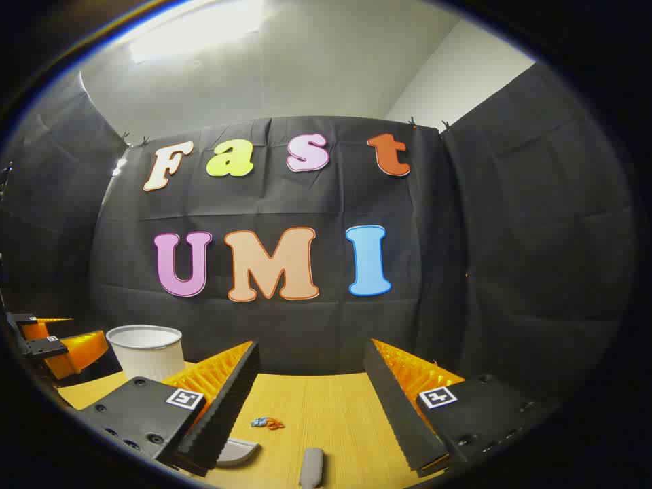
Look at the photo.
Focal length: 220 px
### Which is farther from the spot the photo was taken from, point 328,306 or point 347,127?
point 347,127

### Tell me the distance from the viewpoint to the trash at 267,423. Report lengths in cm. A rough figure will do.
36 cm

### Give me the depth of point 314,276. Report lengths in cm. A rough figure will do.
85 cm

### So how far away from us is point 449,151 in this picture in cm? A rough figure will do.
102 cm

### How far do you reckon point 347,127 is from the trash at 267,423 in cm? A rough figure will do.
140 cm

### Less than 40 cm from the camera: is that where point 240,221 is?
no

